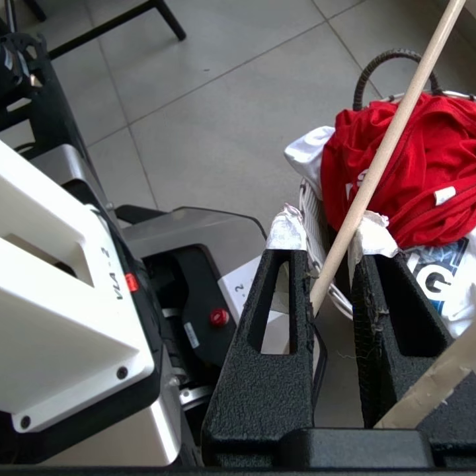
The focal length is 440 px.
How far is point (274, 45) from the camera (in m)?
1.202
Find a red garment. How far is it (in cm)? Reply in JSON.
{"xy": [455, 143], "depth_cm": 53.0}
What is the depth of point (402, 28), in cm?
111.0
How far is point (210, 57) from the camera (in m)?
1.250
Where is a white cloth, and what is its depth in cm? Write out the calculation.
Position in the image: (303, 153)
Edge pixels: (284, 155), (321, 162)
Size in the image = √((321 - 284)² + (162 - 155)²) = 38 px
True size ≈ 5.7 cm
Depth = focal length × true size / size in the image = 440 × 5.7 / 38 = 66.0 cm
